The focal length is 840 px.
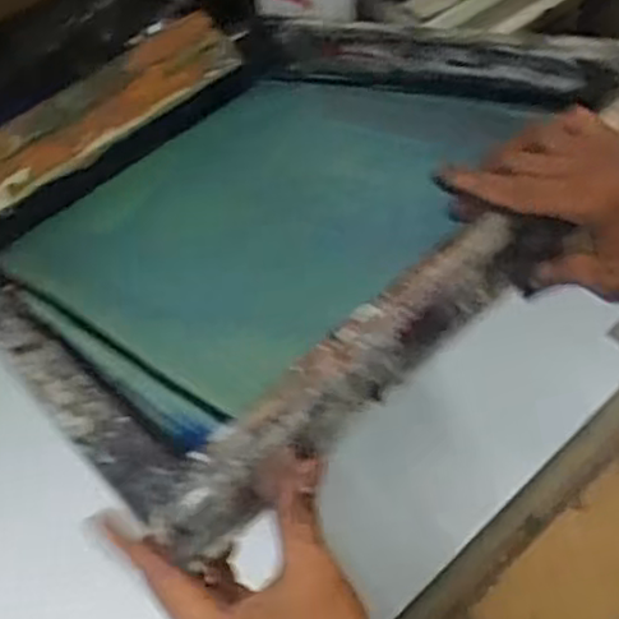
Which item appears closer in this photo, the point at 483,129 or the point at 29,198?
the point at 483,129

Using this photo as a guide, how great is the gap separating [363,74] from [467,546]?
0.429m

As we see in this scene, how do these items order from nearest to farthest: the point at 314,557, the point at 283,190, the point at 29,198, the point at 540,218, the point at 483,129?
the point at 314,557
the point at 540,218
the point at 483,129
the point at 283,190
the point at 29,198

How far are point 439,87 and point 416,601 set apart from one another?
1.362 feet

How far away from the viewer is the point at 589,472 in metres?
0.684

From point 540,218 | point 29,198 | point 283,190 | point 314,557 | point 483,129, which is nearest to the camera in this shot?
point 314,557

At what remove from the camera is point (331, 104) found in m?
0.778

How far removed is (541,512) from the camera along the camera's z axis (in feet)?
2.198

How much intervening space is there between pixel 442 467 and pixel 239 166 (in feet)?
1.043

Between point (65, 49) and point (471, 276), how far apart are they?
79.4cm

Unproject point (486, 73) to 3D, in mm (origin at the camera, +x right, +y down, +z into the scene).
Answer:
(141, -188, 661)

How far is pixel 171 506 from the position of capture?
0.393 metres

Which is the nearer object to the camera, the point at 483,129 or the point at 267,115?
the point at 483,129

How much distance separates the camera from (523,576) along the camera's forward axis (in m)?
0.639

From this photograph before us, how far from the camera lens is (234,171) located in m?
0.747

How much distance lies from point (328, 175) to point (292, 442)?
0.329 m

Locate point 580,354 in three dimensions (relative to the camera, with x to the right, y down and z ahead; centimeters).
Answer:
(23.5, 3.8, 73.1)

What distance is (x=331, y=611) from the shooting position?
413 millimetres

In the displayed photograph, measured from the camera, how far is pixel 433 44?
70.8cm

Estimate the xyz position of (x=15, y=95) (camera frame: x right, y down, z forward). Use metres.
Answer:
(-0.390, -0.285, 1.100)

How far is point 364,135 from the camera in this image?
2.340 feet

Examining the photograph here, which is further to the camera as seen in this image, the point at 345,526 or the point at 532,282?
the point at 345,526

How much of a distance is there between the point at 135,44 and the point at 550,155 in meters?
0.556
